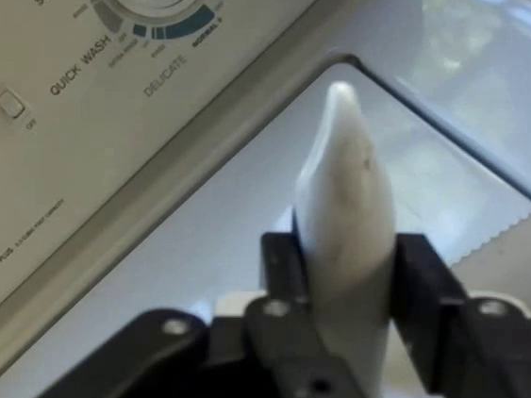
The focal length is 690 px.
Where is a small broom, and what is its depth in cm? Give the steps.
Location: (348, 211)
Opposite edges: (302, 249), (395, 245)
Apparent size = √((395 - 302)² + (249 - 245)²) = 93 px
Actual size ≈ 2.1 cm
Distance = focal length × actual size / apparent size = 690 × 2.1 / 93 = 15.6 cm
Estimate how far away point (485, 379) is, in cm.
10.9
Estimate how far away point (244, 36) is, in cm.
42.9
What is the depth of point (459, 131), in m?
0.371
